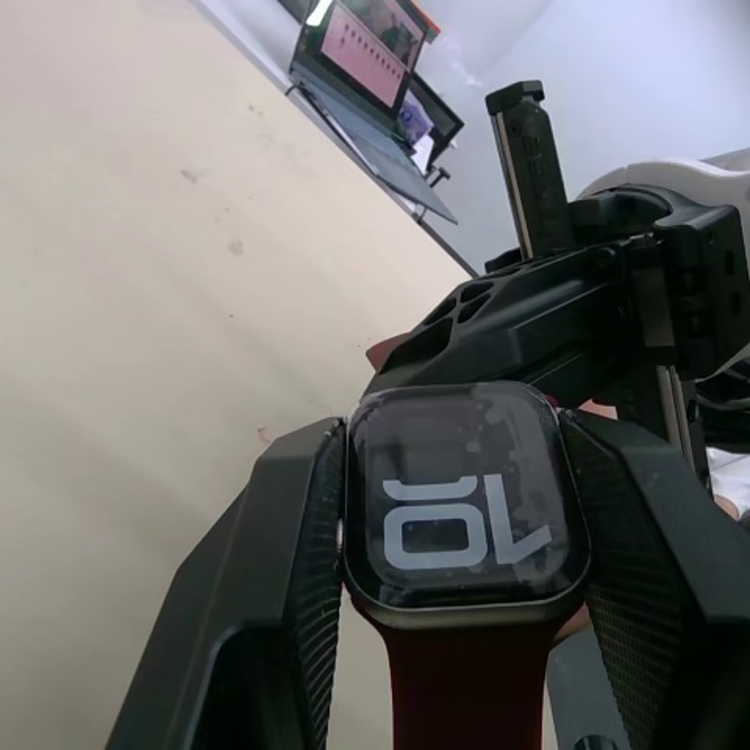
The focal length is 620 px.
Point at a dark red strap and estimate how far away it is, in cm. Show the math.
Pixel: (464, 686)
Edge pixels: (393, 688), (543, 686)
Size in pixels = sqrt((543 - 393)^2 + (688 - 686)^2) = 150 px
Real size ≈ 2.0 cm
Distance from the camera = focal length * real size / size in pixels = 620 * 2.0 / 150 = 8.3 cm
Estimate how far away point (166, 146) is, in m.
0.33
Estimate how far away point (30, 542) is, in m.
0.13
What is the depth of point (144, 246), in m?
0.25
